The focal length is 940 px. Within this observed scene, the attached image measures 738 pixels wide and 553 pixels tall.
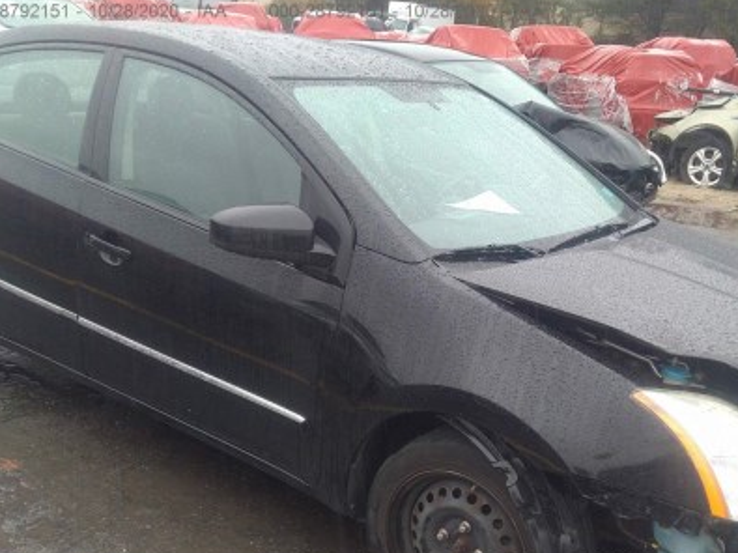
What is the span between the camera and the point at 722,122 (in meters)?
11.9

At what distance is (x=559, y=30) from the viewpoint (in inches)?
944

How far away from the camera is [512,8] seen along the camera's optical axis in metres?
44.4

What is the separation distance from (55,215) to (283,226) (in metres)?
1.24

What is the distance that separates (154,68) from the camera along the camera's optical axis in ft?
11.5

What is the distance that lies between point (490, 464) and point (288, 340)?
2.58 feet

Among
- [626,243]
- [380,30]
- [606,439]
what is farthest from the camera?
[380,30]

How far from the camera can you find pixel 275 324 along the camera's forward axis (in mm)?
3001

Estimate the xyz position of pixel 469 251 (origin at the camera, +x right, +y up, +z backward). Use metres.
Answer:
(0.31, 0.08, -2.92)

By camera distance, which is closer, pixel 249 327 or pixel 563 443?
pixel 563 443

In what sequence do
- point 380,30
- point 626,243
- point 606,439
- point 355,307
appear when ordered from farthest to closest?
1. point 380,30
2. point 626,243
3. point 355,307
4. point 606,439

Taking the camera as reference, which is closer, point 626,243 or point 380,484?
point 380,484

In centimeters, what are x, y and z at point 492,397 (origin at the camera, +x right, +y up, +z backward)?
(34, -33, -252)

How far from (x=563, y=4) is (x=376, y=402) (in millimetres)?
42367

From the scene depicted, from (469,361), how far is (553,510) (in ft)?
1.54

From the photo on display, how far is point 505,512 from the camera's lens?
257cm

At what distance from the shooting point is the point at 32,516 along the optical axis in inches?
134

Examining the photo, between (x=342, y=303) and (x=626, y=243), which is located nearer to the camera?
(x=342, y=303)

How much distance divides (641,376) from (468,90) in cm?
198

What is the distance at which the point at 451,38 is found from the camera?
1949 centimetres

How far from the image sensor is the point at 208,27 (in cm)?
393

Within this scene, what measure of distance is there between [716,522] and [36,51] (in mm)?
3216

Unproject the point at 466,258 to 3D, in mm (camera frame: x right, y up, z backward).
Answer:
(298, 53, -2870)
